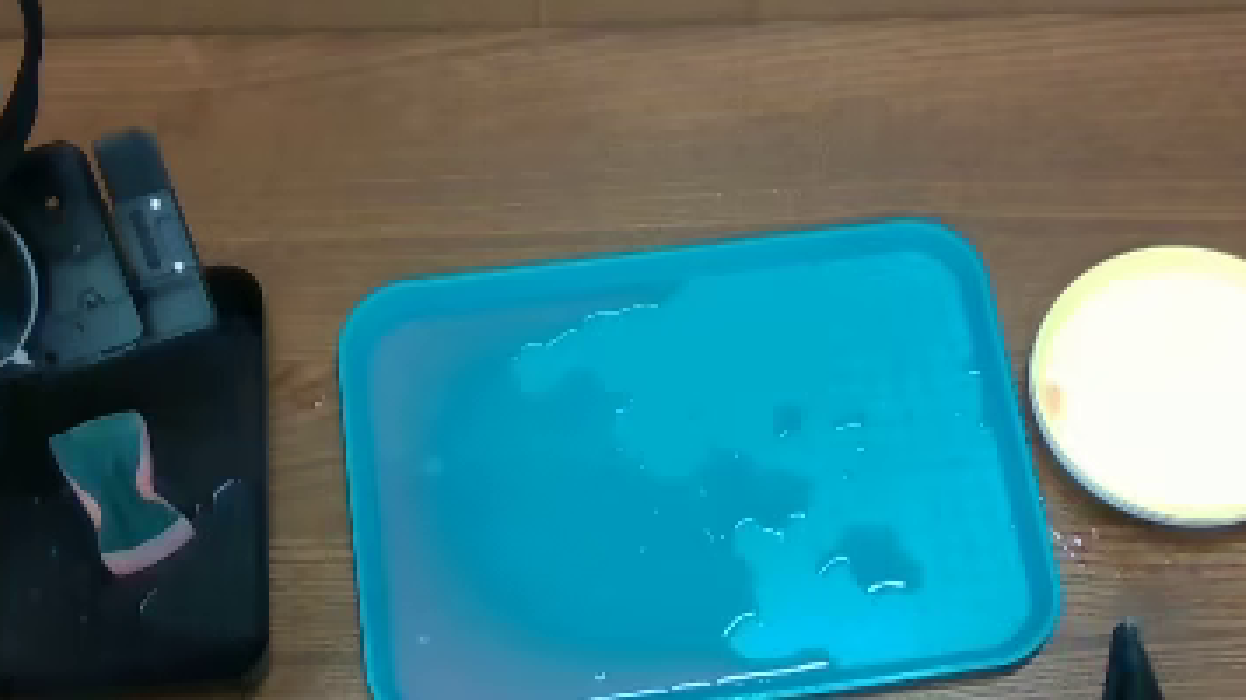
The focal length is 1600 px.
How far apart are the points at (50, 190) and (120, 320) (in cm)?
4.5
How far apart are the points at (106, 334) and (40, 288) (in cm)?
2.5
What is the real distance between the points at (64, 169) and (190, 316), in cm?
6.0
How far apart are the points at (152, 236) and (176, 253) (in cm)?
1.0
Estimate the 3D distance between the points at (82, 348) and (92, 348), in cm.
0.3
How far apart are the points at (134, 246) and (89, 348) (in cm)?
4.1
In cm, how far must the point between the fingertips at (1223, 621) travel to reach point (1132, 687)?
6.6
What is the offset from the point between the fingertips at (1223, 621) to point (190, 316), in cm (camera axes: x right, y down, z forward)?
-41.7, -10.7, -19.2
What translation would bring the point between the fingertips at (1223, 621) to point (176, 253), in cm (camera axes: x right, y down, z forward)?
-42.1, -12.7, -19.5
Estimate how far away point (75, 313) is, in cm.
50.7
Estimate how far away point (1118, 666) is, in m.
0.714
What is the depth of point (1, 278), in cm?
44.8
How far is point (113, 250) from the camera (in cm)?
50.6
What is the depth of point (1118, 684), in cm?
71.5
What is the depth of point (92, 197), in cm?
50.3
